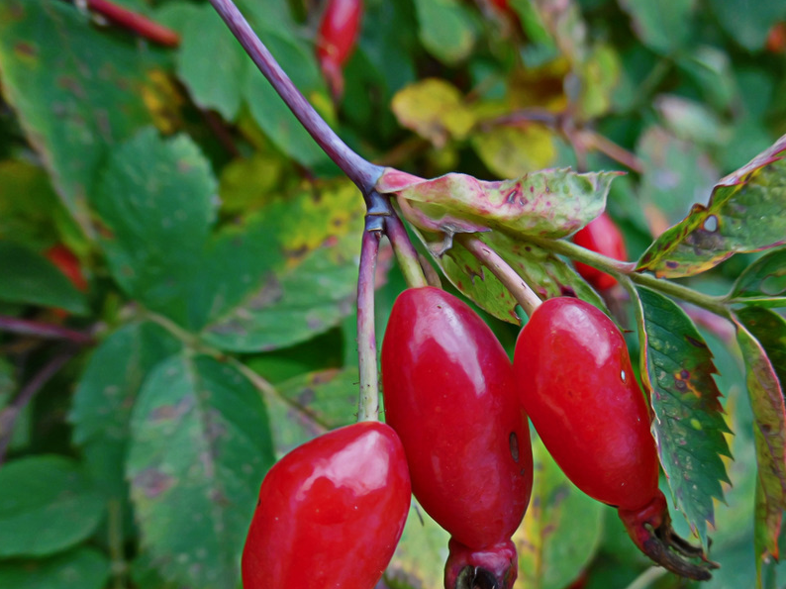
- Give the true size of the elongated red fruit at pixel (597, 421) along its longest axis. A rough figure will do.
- Around 27 millimeters
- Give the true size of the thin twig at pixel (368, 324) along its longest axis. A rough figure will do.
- Around 18 millimeters
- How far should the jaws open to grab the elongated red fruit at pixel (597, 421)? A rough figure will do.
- Around 10 millimeters
